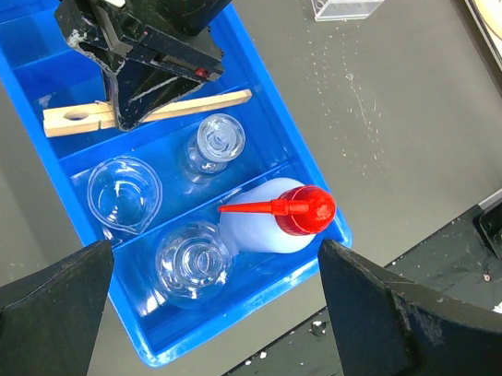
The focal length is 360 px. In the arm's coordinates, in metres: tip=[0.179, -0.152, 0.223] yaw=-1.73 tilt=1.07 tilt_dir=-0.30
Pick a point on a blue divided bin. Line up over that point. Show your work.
Blue divided bin: pixel (43, 74)
Going straight down, the gripper lands at: (170, 260)
Offset right in the image: about -0.112 m
Offset up in the image: about 0.158 m
Image right, in the arm's axes = (cos(yaw), sin(yaw)) = (cos(-1.73), sin(-1.73)) = (-0.159, -0.987)
Image up, in the arm's axes = (-sin(yaw), cos(yaw)) = (0.987, -0.159)
Move = offset right * image right + offset up * image up = -0.112 * (-0.159, -0.987) + 0.158 * (0.987, -0.159) = (0.174, 0.085) m
New position = tip + move = (0.179, -0.152) + (0.174, 0.085) = (0.353, -0.067) m
Length of the move = sqrt(0.174^2 + 0.085^2) = 0.194 m
Lined up before the move (within 0.02 m)? 0.194 >= 0.02, so no
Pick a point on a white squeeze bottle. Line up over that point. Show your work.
White squeeze bottle: pixel (279, 216)
Going straight down, the gripper lands at: (170, 260)
Offset right in the image: about 0.064 m
Offset up in the image: about 0.028 m
Image right, in the arm's axes = (cos(yaw), sin(yaw)) = (cos(-1.73), sin(-1.73)) = (-0.159, -0.987)
Image up, in the arm's axes = (-sin(yaw), cos(yaw)) = (0.987, -0.159)
Move = offset right * image right + offset up * image up = 0.064 * (-0.159, -0.987) + 0.028 * (0.987, -0.159) = (0.017, -0.068) m
New position = tip + move = (0.179, -0.152) + (0.017, -0.068) = (0.196, -0.220) m
Length of the move = sqrt(0.017^2 + (-0.068)^2) = 0.070 m
Lined up before the move (within 0.02 m)? 0.070 >= 0.02, so no
